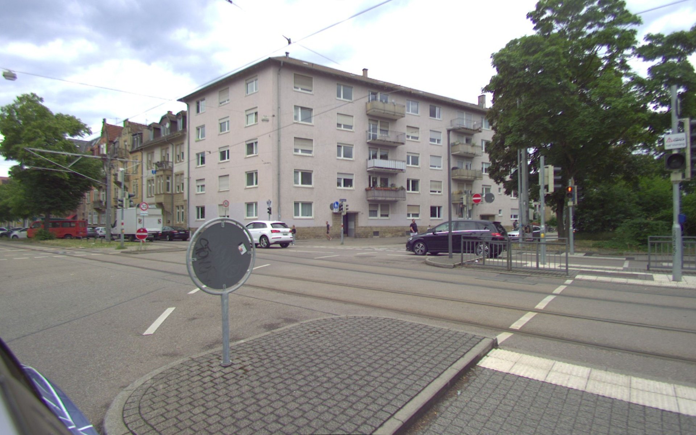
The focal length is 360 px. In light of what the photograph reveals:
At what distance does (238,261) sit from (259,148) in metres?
20.7

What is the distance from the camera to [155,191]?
44.2 meters

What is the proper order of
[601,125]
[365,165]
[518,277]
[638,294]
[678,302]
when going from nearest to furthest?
[678,302]
[638,294]
[518,277]
[601,125]
[365,165]

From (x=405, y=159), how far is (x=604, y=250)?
24558 millimetres

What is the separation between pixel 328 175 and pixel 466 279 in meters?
26.7

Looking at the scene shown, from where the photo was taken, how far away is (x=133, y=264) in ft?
47.2

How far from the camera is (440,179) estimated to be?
42755 mm

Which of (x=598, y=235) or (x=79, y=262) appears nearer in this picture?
(x=79, y=262)

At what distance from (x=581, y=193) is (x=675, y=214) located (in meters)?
16.9

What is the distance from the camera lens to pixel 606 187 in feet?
90.1

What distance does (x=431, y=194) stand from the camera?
42127 millimetres

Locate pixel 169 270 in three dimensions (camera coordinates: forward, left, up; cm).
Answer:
(1217, 583, -177)

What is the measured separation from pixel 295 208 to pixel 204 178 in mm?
12238

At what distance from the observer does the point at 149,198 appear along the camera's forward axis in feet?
156

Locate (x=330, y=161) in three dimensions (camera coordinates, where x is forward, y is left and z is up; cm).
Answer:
(3508, 121, 515)

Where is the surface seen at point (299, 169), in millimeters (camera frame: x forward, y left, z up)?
(33376, 3972, 4202)

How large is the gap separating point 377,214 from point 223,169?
16470 mm

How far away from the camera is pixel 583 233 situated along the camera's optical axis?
27.4 metres

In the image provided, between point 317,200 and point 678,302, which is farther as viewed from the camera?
point 317,200

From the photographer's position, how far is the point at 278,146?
32.4 meters

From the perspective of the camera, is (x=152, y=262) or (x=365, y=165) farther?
(x=365, y=165)

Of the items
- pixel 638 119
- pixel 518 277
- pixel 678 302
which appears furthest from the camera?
pixel 638 119

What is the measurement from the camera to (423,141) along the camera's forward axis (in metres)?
41.6
